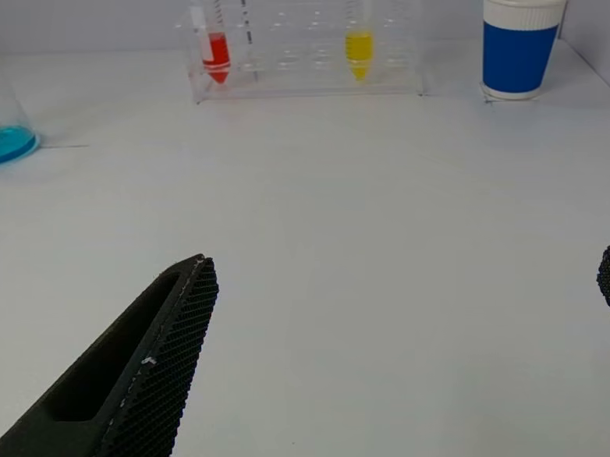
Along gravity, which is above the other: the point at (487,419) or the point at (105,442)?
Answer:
point at (105,442)
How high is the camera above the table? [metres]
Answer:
0.209
